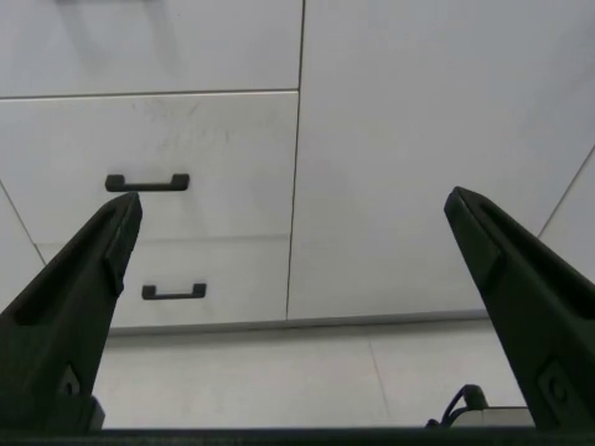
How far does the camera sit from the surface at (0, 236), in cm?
54.7 cm

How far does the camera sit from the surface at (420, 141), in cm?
51.8 cm

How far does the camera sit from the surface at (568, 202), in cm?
62.1 cm

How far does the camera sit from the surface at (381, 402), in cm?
74.6 cm

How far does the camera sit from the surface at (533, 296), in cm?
9.7 cm

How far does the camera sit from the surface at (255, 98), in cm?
45.5 cm

